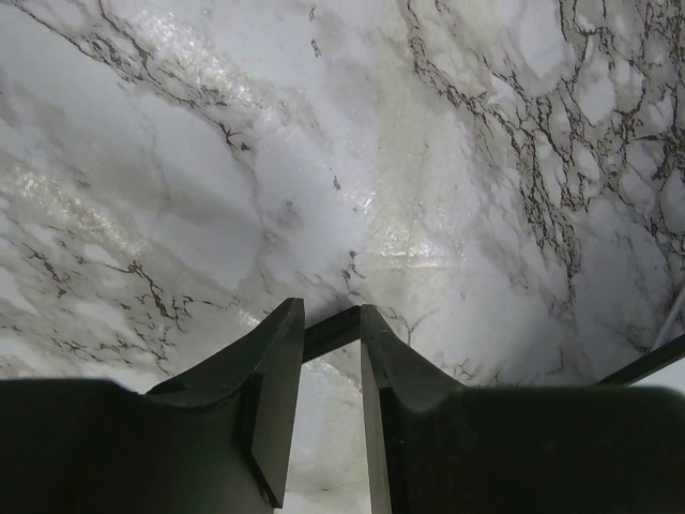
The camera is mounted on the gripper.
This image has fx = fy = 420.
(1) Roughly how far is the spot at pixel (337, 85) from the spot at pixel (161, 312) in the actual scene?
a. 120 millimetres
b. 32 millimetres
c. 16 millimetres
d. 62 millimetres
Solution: a
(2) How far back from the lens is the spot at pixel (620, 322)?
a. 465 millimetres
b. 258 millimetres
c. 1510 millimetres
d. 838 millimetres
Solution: b
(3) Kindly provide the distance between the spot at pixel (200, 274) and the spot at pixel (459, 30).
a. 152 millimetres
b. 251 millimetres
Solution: a
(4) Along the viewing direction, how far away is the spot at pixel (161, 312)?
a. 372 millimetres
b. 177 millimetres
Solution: b
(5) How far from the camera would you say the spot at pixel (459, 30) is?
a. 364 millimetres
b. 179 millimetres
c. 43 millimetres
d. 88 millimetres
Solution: b
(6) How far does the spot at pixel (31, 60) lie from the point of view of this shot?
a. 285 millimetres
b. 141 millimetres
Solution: b
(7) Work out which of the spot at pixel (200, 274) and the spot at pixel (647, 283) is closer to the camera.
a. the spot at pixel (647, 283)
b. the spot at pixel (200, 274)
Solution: b
